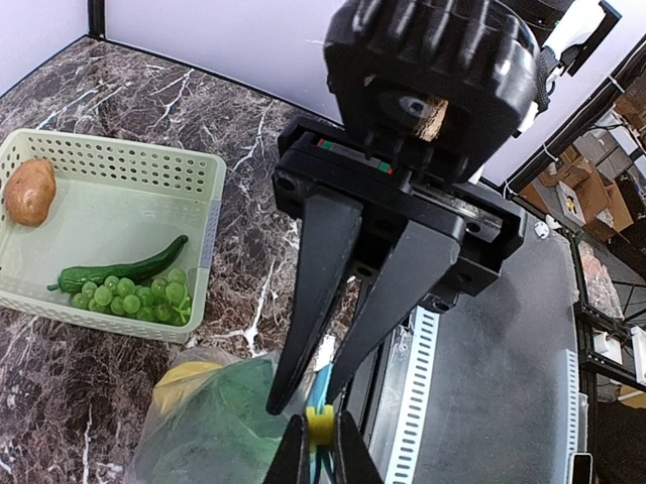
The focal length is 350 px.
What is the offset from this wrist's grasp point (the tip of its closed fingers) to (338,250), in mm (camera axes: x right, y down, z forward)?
(5, -52, 19)

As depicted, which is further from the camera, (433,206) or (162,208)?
(162,208)

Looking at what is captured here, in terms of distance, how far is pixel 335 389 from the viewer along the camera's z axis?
0.343 ft

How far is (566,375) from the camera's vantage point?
1.626 ft

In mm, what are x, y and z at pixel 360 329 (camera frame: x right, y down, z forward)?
(15, 27, 105)

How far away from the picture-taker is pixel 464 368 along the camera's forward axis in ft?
1.44

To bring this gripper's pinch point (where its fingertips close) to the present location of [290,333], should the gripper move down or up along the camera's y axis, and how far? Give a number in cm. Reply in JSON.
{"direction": "up", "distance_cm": 2.5}

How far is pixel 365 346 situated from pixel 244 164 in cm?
43.4

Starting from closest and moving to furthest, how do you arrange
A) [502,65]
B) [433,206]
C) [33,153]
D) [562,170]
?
[502,65] < [433,206] < [33,153] < [562,170]

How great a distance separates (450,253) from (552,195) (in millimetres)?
3059

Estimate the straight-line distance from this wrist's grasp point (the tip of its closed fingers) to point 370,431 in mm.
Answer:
318

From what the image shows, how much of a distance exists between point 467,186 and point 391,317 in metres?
0.06

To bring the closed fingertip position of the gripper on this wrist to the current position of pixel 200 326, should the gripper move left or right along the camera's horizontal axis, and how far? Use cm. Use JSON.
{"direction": "left", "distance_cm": 12.8}

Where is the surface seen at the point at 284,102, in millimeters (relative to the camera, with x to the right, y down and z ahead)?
(-56, -260, 602)

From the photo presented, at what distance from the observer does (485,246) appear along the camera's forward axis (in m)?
0.12

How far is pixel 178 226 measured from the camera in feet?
1.34

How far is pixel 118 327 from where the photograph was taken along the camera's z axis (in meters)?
0.28

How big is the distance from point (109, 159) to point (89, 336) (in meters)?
0.21

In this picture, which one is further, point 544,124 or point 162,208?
point 544,124

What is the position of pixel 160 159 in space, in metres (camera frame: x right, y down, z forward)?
(-0.182, -0.099, 0.377)

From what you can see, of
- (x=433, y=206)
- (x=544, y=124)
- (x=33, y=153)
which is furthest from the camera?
(x=544, y=124)

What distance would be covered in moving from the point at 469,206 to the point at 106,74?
65.7 cm

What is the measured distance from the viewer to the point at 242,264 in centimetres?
41.6

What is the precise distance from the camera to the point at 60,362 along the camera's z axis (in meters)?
0.28

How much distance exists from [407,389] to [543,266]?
450 mm

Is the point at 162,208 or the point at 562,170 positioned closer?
the point at 162,208

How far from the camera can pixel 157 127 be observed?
481mm
